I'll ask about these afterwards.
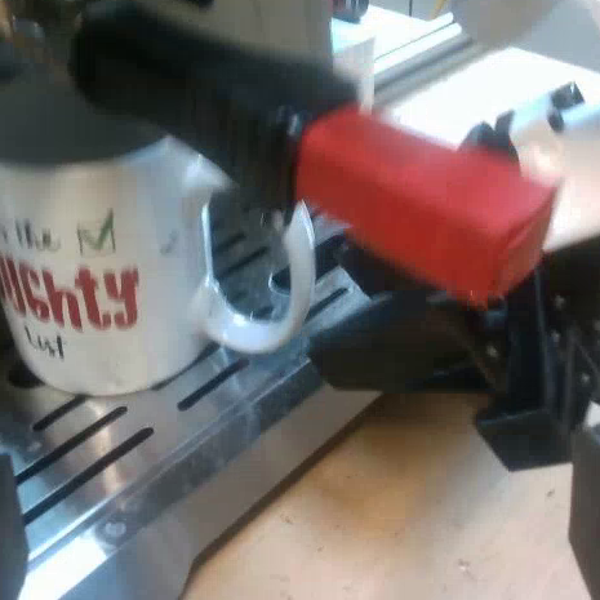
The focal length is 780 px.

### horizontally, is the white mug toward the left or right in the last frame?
Left

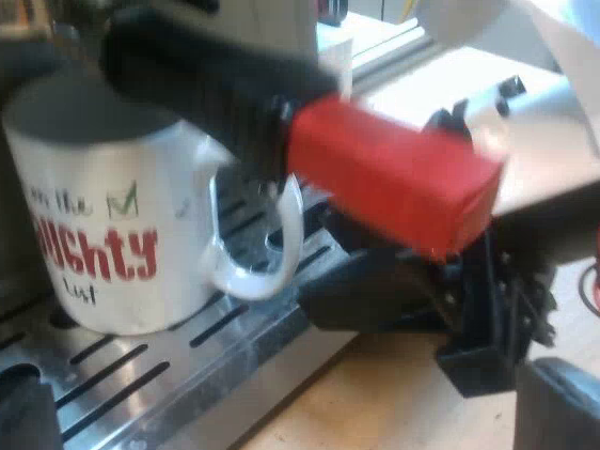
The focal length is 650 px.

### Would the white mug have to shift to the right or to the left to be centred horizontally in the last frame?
Right

